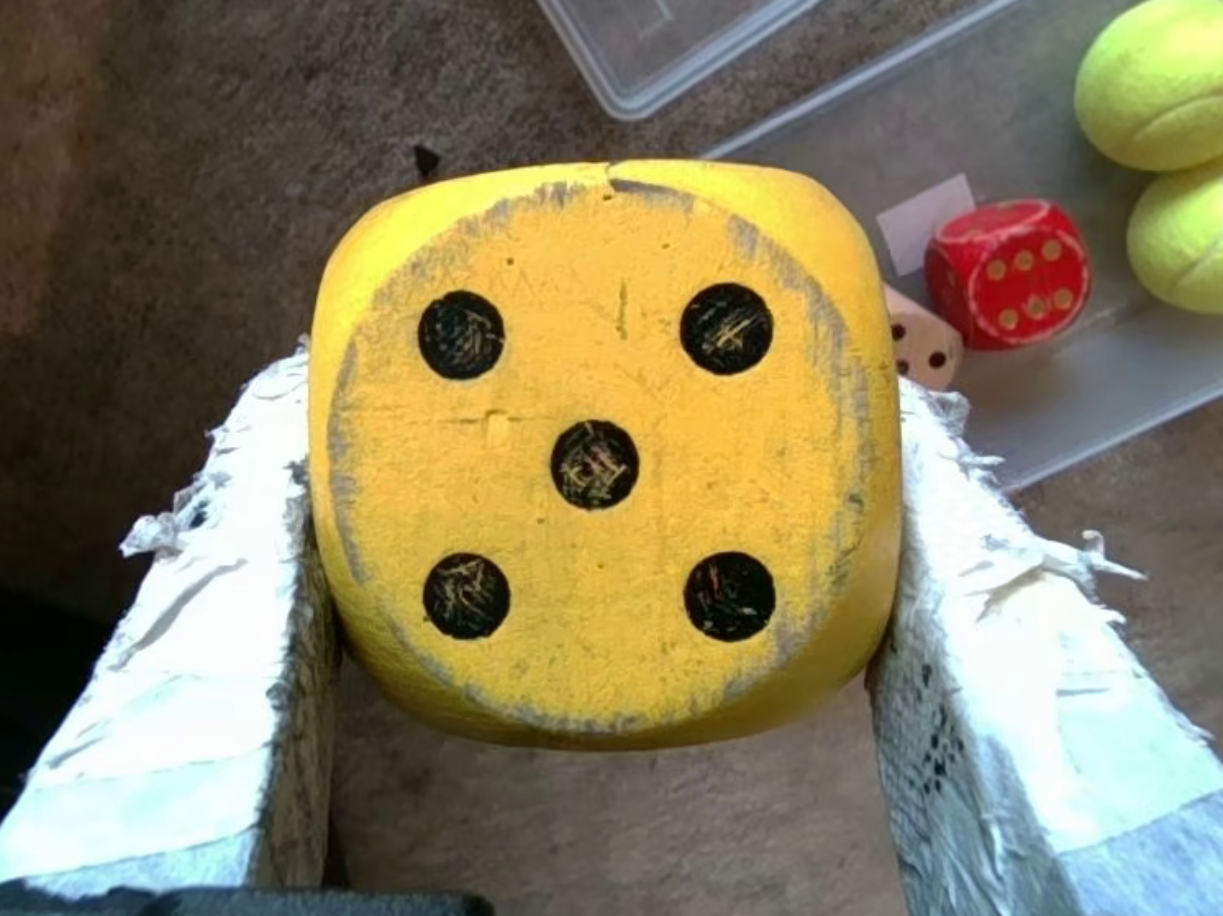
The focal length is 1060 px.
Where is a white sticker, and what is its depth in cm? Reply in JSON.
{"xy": [909, 222], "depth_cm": 45.8}
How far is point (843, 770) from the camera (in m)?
0.559
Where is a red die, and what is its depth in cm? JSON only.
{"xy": [1010, 276], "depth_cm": 41.7}
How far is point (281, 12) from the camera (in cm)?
44.0
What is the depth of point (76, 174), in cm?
46.3
